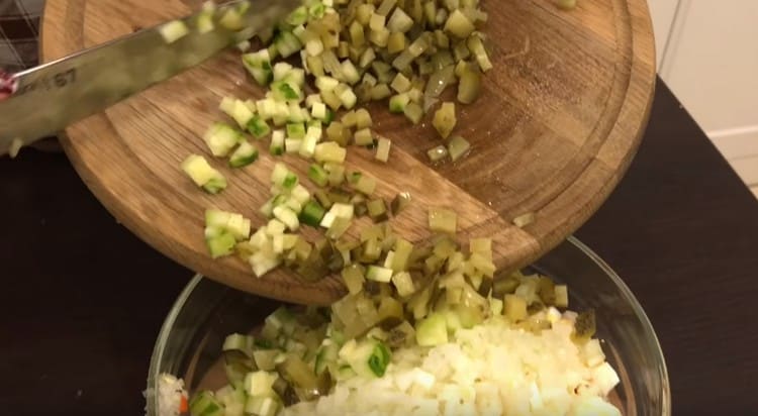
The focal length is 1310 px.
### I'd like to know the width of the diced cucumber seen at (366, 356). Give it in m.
0.012 meters.

